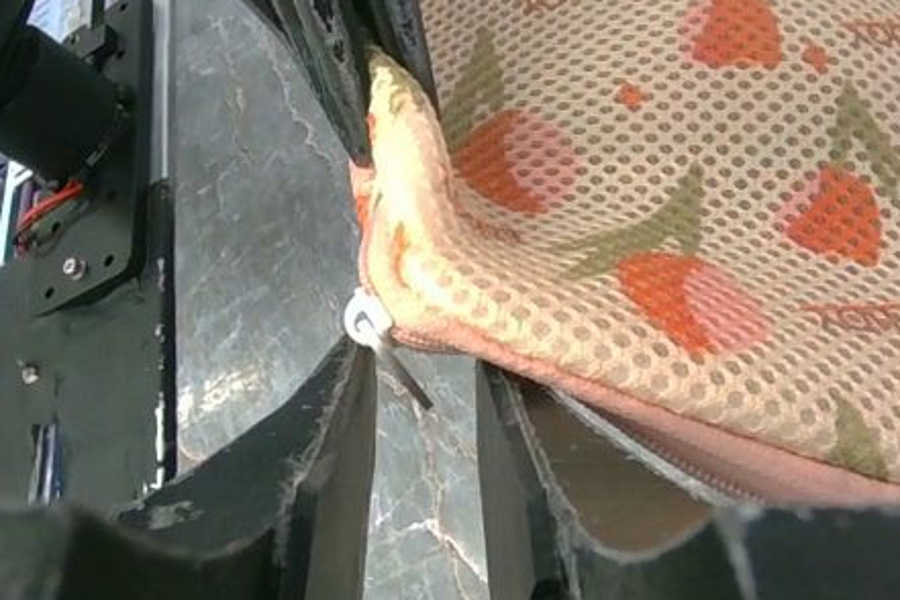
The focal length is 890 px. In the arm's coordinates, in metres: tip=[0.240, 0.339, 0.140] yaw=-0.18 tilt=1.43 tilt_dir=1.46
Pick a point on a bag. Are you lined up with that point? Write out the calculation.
Bag: pixel (729, 209)
Where the gripper would land if lowered straight down: (425, 347)
Error right in the image ≈ 0.051 m
Error up in the image ≈ 0.021 m
Image right, in the arm's axes = (cos(yaw), sin(yaw)) = (cos(-0.18), sin(-0.18)) = (0.984, -0.179)
Image up, in the arm's axes = (-sin(yaw), cos(yaw)) = (0.179, 0.984)
Move = error right · image right + error up · image up = 0.051 · (0.984, -0.179) + 0.021 · (0.179, 0.984) = (0.054, 0.012) m
Goal = tip + move = (0.240, 0.339) + (0.054, 0.012) = (0.294, 0.351) m
Length of the move = √(0.054² + 0.012²) = 0.055 m
Lined up (within 0.02 m)? 0.055 ≥ 0.02, so no
